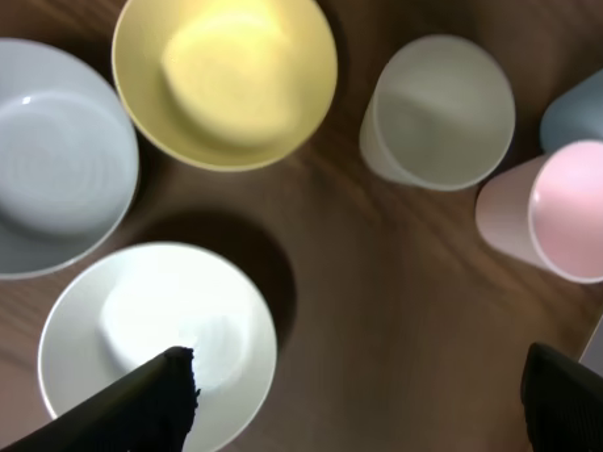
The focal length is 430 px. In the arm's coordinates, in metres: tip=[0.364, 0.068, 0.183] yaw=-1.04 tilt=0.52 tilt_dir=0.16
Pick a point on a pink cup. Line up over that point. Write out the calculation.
Pink cup: at (564, 208)
Spot straight below the gripper: (289, 274)
Gap right in the image ≈ 0.179 m
Gap up in the image ≈ 0.046 m
Image right, in the arm's axes = (cos(yaw), sin(yaw)) = (cos(-1.04), sin(-1.04)) = (0.506, -0.862)
Image up, in the arm's axes = (-sin(yaw), cos(yaw)) = (0.862, 0.506)
Move = gap right × image right + gap up × image up = 0.179 × (0.506, -0.862) + 0.046 × (0.862, 0.506) = (0.130, -0.131) m
Target = tip + move = (0.364, 0.068) + (0.130, -0.131) = (0.494, -0.063) m
Distance to move = √(0.130² + (-0.131)²) = 0.185 m
Lined up already (within 0.02 m)? 0.185 ≥ 0.02, so no
